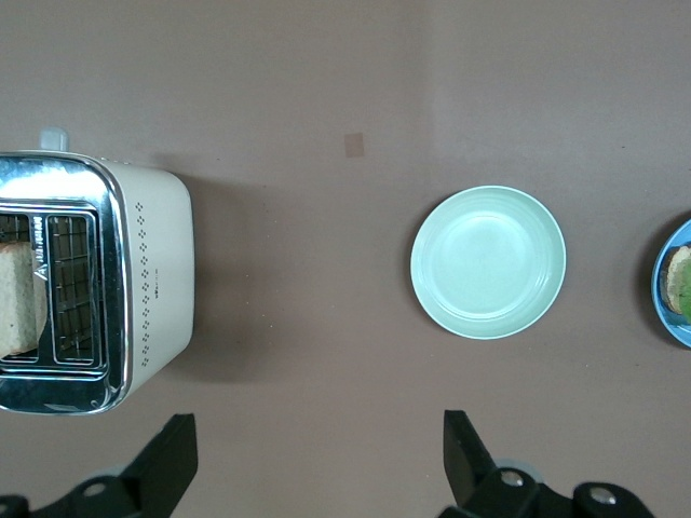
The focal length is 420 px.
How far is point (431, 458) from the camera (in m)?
0.595
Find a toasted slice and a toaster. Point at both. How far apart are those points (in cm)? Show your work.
Toasted slice: pixel (23, 290), depth ≈ 38.0 cm
Toaster: pixel (106, 226), depth ≈ 37.1 cm
Difference in the image plane ≈ 10.1 cm
Depth difference = 38.0 − 37.1 = 0.9 cm
Distance = √(difference in the image plane² + depth difference²) = √(10.1² + 0.9²) = 10.1 cm
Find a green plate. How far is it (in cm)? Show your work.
Location: (488, 261)
Opposite edges: (411, 262), (565, 262)
Span in pixels = 565 − 411 = 154 px
Real span ≈ 19.9 cm
Distance from the camera = focal length × real span ÷ span in pixels = 420 × 19.9 ÷ 154 = 54.3 cm
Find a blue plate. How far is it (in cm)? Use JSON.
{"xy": [675, 323], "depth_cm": 55.0}
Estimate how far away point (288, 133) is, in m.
0.536
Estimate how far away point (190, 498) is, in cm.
60.8
